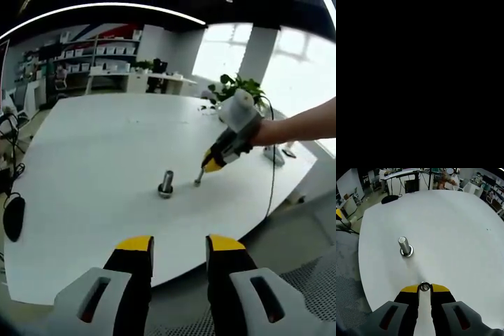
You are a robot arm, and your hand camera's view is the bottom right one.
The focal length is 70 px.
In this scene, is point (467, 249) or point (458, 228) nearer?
point (467, 249)

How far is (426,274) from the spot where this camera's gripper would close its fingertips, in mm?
58

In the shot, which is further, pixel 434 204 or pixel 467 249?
pixel 434 204

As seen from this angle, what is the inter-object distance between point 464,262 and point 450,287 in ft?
0.289

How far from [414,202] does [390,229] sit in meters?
0.212

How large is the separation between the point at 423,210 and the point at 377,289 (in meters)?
0.347

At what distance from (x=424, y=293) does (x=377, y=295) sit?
0.134 m

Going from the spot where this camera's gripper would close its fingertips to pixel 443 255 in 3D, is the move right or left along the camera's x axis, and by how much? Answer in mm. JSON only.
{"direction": "right", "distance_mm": 56}

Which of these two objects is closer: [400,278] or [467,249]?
[400,278]

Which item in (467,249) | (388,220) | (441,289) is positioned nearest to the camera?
(441,289)

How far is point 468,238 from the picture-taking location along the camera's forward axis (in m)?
0.232

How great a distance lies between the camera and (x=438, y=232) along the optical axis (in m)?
0.240

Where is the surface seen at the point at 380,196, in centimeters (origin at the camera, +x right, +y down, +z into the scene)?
(-160.9, -225.0, 204.7)

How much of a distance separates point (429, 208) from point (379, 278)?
0.341 m

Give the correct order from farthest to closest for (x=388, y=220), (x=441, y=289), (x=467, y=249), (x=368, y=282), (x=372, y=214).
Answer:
(x=372, y=214) > (x=388, y=220) > (x=467, y=249) > (x=368, y=282) > (x=441, y=289)

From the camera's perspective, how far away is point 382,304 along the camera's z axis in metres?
0.147

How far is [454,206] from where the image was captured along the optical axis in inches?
12.60

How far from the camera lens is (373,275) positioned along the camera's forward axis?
0.181 m

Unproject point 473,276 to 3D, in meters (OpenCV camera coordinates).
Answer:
(0.164, 0.076, 0.176)

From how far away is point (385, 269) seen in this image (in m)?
0.190

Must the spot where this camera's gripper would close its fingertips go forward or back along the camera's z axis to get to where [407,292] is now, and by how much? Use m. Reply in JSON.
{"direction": "back", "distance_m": 0.047}

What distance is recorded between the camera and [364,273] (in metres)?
0.183

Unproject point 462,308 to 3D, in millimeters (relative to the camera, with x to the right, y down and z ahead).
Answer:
(38, 50, 43)

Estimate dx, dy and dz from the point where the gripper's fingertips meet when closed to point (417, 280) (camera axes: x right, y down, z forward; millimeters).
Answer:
(-20, 18, 51)

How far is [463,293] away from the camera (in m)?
0.157

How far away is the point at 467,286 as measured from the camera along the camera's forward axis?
6.51 inches

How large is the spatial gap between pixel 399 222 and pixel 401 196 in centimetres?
28.0
